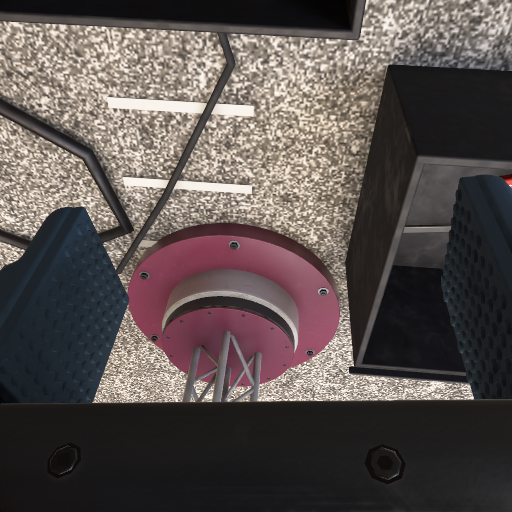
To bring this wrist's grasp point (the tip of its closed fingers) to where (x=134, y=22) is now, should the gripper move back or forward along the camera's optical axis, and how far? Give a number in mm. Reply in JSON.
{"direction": "forward", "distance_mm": 418}

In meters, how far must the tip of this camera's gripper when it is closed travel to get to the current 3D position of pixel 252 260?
0.966

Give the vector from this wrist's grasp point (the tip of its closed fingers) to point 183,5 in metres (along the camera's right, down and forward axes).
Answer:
(-0.095, -0.311, 0.456)

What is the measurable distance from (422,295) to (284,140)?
46.4 centimetres

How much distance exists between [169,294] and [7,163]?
47.4 centimetres

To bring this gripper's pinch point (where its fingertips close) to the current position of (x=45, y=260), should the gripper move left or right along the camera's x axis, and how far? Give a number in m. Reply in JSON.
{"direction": "left", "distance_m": 0.053}

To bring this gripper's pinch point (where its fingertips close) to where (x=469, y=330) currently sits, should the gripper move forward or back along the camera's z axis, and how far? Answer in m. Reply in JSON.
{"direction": "back", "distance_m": 0.024}

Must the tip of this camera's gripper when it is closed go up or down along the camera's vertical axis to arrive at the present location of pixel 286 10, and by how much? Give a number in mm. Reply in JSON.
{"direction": "up", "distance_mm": 302}

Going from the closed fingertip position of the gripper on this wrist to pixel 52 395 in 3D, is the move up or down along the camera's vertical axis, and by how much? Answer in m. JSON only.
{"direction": "down", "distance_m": 0.034}

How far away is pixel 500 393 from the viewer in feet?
0.299

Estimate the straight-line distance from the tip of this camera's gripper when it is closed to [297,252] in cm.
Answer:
95.5

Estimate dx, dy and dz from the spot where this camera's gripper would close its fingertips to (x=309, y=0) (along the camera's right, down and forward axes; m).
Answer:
(0.066, -0.333, 0.485)

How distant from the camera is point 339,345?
1.370 meters

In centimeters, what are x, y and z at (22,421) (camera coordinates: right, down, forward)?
(-3.5, 2.5, 7.1)

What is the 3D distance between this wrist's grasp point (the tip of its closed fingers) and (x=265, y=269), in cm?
98.4

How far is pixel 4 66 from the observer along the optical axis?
0.870m

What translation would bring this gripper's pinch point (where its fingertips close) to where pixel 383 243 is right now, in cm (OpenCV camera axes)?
(19.8, -1.7, 61.3)

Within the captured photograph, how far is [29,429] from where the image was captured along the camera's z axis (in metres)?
0.069

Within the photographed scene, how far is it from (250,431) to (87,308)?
0.246 ft

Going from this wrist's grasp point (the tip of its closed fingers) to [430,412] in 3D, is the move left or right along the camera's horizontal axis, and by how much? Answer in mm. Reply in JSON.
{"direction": "right", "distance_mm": 19}
